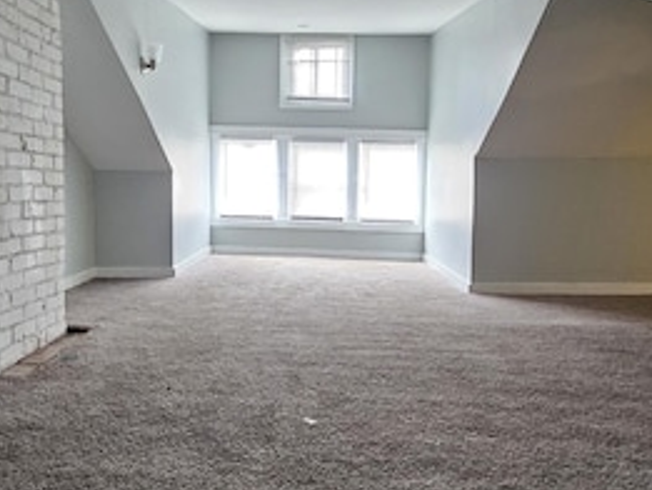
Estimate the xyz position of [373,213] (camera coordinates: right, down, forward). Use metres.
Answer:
(0.51, -0.34, 8.02)

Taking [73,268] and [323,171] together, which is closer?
[73,268]

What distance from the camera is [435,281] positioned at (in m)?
6.61

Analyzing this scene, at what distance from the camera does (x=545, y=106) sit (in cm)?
539

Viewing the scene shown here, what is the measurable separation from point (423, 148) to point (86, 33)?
413cm

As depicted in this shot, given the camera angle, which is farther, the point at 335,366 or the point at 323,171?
the point at 323,171

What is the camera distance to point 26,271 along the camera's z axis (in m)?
3.71

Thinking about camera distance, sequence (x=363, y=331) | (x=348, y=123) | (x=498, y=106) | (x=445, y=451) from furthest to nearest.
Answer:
(x=348, y=123) > (x=498, y=106) > (x=363, y=331) > (x=445, y=451)

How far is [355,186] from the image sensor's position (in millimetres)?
7961

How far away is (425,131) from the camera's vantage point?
7792mm

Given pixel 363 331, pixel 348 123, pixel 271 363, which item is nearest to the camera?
pixel 271 363

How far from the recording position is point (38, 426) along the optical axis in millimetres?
2733

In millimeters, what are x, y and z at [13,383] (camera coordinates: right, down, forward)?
(-1415, 628, 3239)

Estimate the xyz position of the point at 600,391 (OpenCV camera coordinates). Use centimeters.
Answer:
(125, 67, 339)

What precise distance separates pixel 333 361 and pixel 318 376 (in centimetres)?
29

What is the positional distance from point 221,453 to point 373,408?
78cm

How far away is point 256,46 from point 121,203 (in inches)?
96.5

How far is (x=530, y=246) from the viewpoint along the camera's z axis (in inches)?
244

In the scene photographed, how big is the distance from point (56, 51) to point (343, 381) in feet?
7.86

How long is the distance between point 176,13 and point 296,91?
6.15 feet

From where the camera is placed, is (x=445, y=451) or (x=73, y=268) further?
(x=73, y=268)

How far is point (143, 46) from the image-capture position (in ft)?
17.6

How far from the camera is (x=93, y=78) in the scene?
17.1 feet
